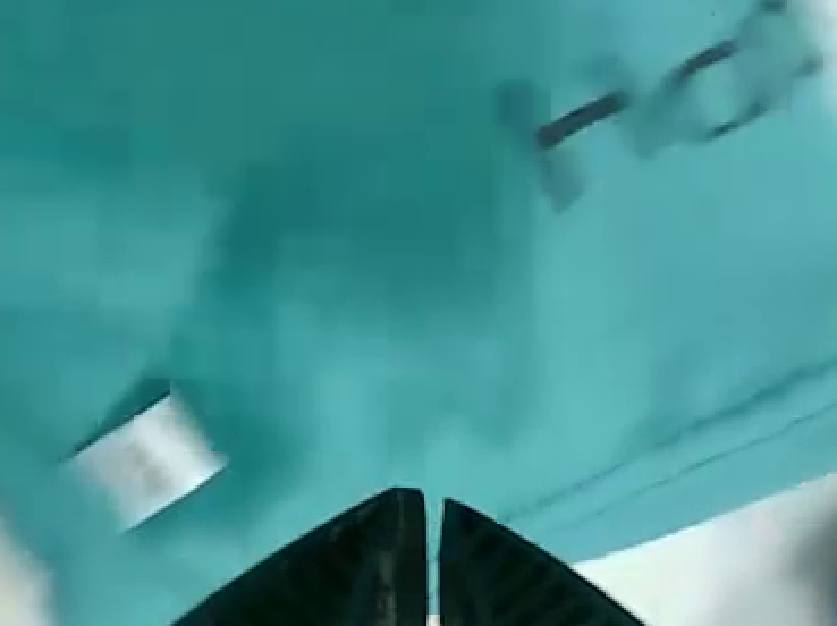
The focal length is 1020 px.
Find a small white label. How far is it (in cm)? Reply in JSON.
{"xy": [150, 459], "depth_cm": 17.6}
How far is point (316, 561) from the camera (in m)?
0.118
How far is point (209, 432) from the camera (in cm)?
17.6
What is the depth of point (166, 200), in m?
0.165
